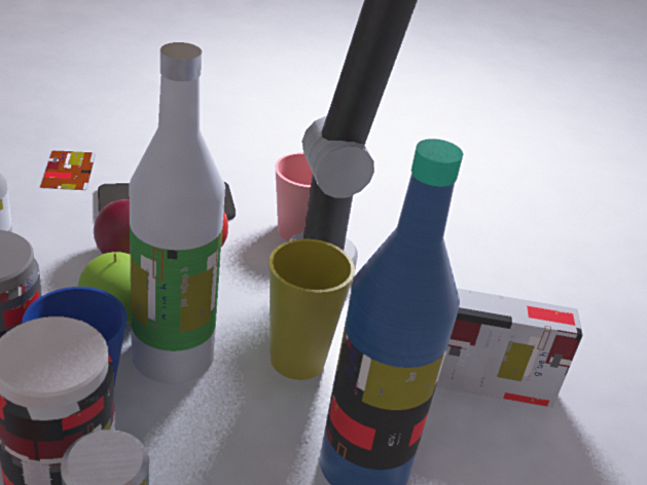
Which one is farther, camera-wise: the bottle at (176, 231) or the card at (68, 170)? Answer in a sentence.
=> The card sits farther back.
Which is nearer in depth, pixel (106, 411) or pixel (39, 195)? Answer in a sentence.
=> Pixel (106, 411) is in front.
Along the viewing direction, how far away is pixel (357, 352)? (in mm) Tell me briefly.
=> Maybe 591 mm.
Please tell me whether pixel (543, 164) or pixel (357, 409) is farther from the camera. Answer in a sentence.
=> The farther one is pixel (543, 164).
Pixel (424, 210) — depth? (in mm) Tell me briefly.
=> Maybe 532 mm.
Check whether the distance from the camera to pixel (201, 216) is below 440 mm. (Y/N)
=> N
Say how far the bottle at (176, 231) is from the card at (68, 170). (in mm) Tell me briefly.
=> 410 mm or so.
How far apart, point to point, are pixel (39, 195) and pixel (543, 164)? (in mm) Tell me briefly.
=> ~660 mm
